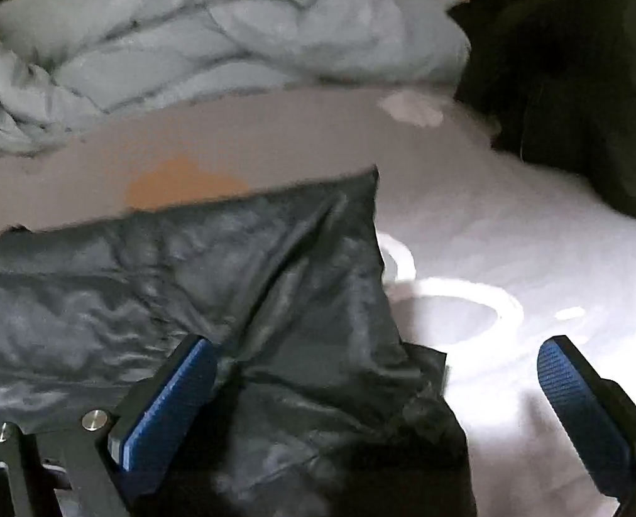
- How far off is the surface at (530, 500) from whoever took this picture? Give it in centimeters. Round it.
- I'd estimate 13 cm.
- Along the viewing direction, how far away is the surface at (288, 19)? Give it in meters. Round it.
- Looks like 0.49 m.
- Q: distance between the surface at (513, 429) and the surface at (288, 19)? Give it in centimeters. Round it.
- 56 cm
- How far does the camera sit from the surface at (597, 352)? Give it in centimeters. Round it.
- Around 17 cm.
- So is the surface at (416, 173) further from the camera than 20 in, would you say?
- No.
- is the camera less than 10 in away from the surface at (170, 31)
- No.
